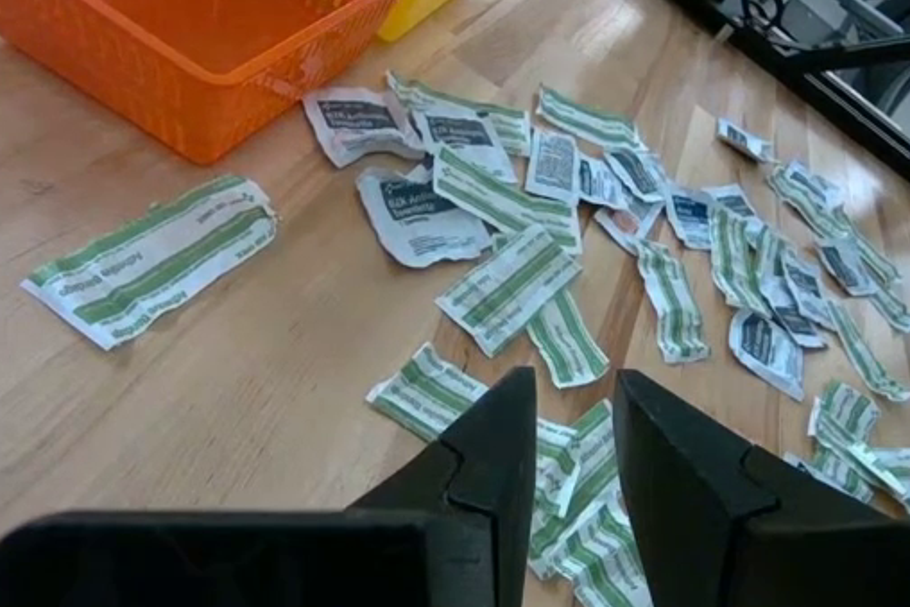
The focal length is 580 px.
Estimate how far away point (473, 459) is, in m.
0.070
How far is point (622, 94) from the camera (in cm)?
45.7
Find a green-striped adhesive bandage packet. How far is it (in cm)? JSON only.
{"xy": [129, 278], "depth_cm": 19.7}
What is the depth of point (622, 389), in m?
0.095
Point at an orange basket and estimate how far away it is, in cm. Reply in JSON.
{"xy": [221, 81], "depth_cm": 18.8}
